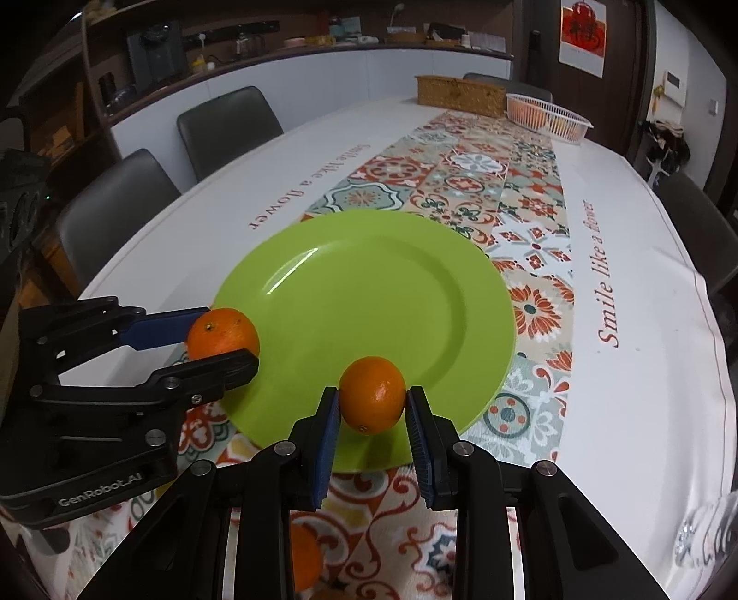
(1) Of the two, the point at x=373, y=268 and the point at x=219, y=323, which one is farther back?
Solution: the point at x=373, y=268
(2) Of the two, the point at x=335, y=410 and the point at x=265, y=382, which one is farther back?
Solution: the point at x=265, y=382
(3) Of the two, the point at x=314, y=121 and the point at x=594, y=404, which one is farther back?
Solution: the point at x=314, y=121
(4) does the camera sit more than 20 centimeters from the point at x=430, y=513
Solution: no
(5) What's the 3D distance the point at x=594, y=404 to the point at x=430, y=513?
Solution: approximately 13.7 centimeters
(6) Distance between the point at x=314, y=121 and the point at x=373, y=268 please
Solution: approximately 60.5 centimeters
